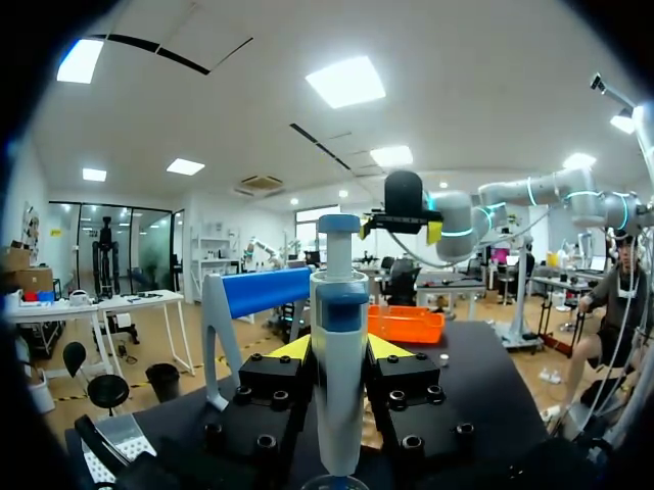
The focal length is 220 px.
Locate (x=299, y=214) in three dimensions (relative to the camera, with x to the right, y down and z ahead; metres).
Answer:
(-1.128, -1.214, 6.273)

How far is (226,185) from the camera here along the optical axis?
402.7cm

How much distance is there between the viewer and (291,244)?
376.2 centimetres

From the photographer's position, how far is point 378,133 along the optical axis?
2.515 meters

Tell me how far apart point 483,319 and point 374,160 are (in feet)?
10.479

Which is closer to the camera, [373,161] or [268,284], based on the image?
[268,284]

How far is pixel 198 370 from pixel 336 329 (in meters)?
2.204

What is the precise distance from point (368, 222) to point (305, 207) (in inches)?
235.50

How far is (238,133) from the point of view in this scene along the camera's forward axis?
2259 millimetres

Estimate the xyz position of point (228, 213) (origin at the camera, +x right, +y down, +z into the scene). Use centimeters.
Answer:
(-267.2, -102.7, 474.4)

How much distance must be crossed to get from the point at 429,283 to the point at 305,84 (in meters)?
2.311

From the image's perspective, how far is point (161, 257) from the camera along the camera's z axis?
426.8cm

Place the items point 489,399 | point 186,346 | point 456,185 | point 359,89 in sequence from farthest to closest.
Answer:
point 456,185
point 359,89
point 186,346
point 489,399

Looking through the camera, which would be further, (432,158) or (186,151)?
(432,158)

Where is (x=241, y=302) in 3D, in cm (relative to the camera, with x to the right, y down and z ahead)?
(-15.4, 7.5, 31.8)

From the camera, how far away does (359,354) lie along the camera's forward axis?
0.298ft

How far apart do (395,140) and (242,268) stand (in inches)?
164.71

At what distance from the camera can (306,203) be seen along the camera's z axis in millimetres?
5790

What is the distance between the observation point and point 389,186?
1.131ft

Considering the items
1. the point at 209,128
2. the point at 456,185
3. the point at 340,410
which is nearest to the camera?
the point at 340,410

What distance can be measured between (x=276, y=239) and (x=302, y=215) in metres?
1.048

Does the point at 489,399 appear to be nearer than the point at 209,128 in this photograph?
Yes

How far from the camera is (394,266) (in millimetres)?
3013
